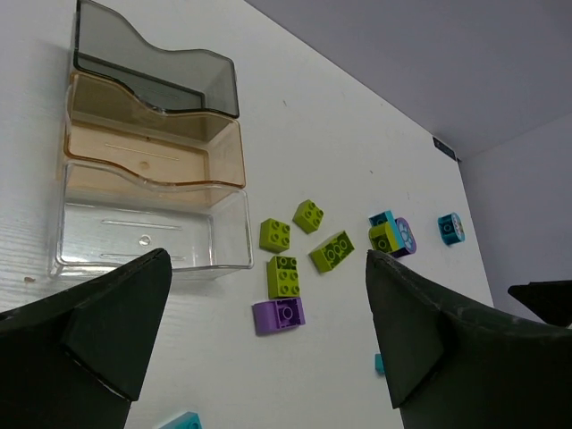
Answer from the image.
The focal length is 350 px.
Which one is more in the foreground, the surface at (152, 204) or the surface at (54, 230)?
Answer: the surface at (54, 230)
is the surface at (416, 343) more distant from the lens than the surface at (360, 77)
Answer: no
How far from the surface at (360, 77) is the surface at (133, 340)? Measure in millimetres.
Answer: 727 millimeters
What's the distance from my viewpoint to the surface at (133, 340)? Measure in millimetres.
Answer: 113 millimeters
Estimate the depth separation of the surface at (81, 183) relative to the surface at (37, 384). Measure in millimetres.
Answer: 247 millimeters
